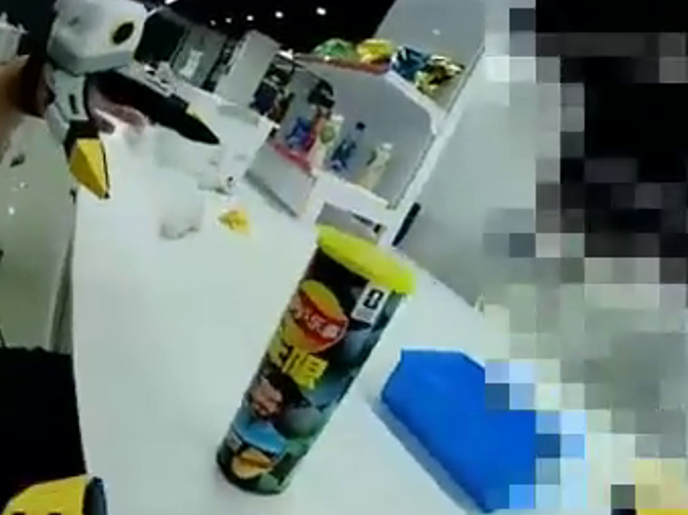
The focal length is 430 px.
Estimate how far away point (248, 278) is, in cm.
70.2
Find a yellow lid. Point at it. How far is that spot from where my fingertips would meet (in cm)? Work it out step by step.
Where the fingertips would meet: at (395, 458), depth: about 12.8 cm
Yellow lid: at (354, 252), depth: about 26.3 cm
Ahead = object depth - fingertip depth = 26.3 - 12.8 = 13.5 cm
Right of the fingertips: about -1.5 cm
Down from the fingertips: about -7.5 cm
Total distance = sqrt(ahead^2 + right^2 + down^2) = sqrt(13.5^2 + (-1.5)^2 + (-7.5)^2) = 15.5 cm
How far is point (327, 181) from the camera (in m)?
1.27
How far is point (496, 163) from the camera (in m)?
3.06
